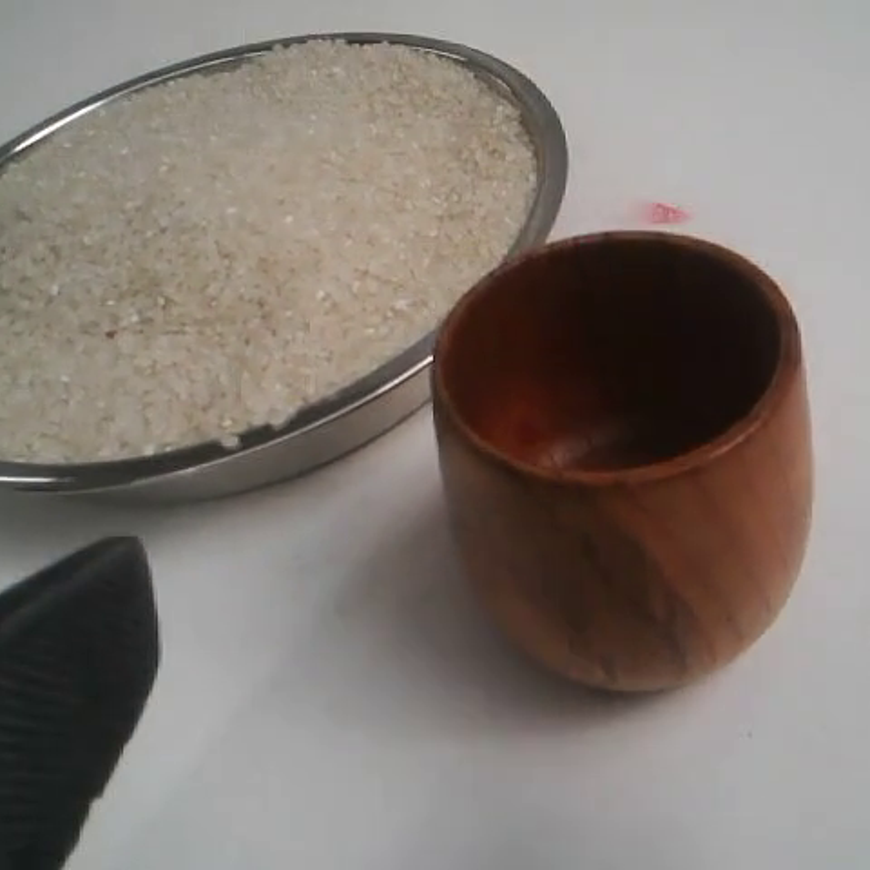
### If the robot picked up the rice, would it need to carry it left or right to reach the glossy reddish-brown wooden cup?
Right.

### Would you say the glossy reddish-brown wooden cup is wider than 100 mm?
No.

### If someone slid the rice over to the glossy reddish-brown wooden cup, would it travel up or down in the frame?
Down.

